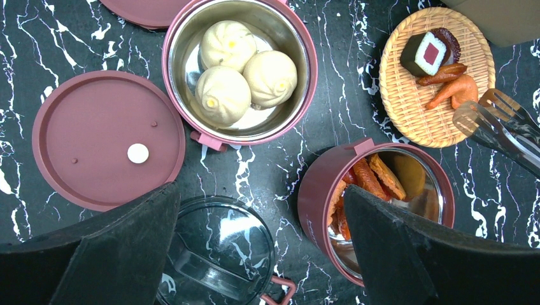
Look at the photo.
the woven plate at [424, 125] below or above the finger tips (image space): above
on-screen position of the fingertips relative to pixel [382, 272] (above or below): above
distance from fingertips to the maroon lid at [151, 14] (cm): 24.5
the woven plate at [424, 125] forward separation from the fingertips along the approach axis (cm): 17.8
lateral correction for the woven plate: right
